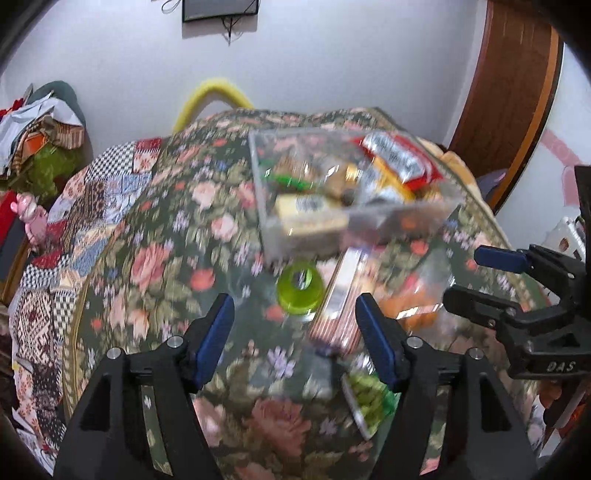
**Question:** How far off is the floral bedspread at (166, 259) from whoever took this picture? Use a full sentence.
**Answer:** Looking through the camera, the floral bedspread at (166, 259) is about 22.9 cm away.

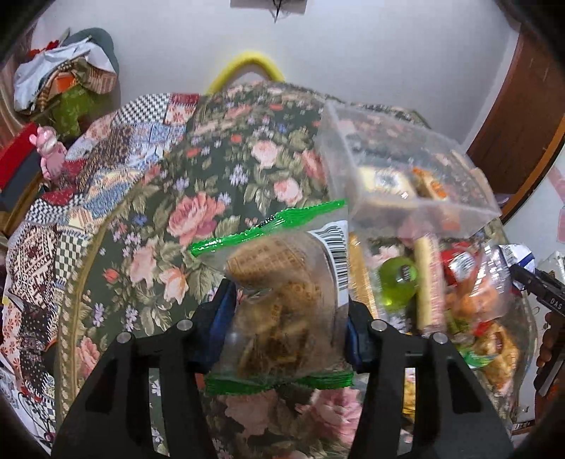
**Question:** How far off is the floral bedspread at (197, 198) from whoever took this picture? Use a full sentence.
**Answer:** Looking through the camera, the floral bedspread at (197, 198) is about 21.9 cm away.

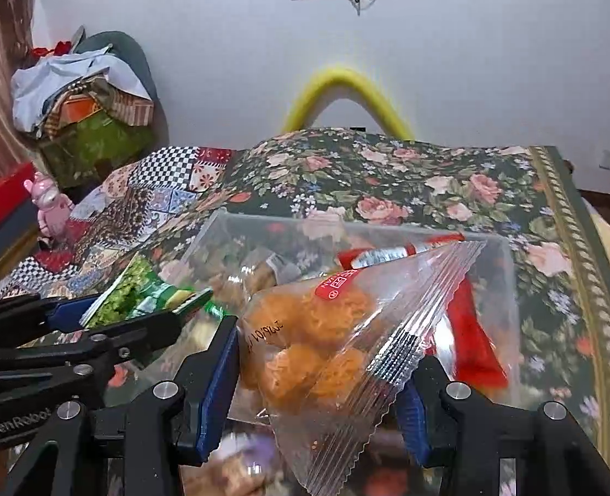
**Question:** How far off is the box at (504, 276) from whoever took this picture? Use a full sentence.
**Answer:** Looking through the camera, the box at (504, 276) is about 20.4 cm away.

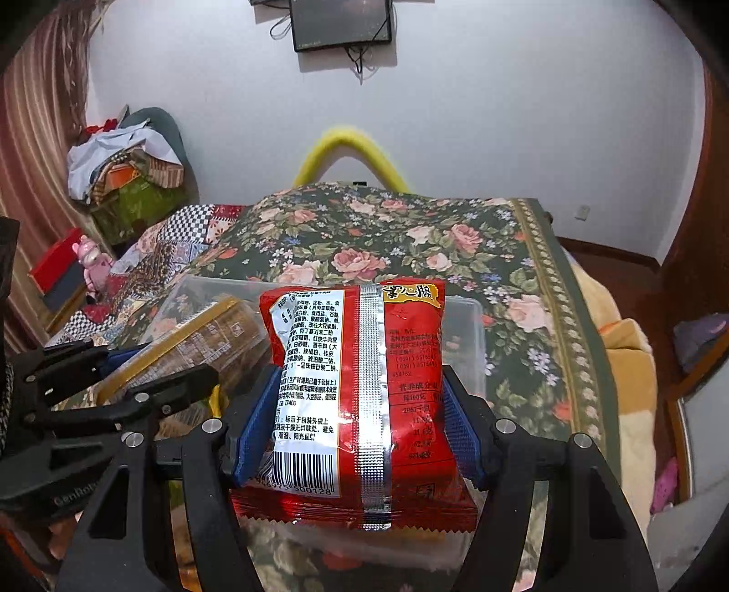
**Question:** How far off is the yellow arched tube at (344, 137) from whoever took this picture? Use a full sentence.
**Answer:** Looking through the camera, the yellow arched tube at (344, 137) is about 110.3 cm away.

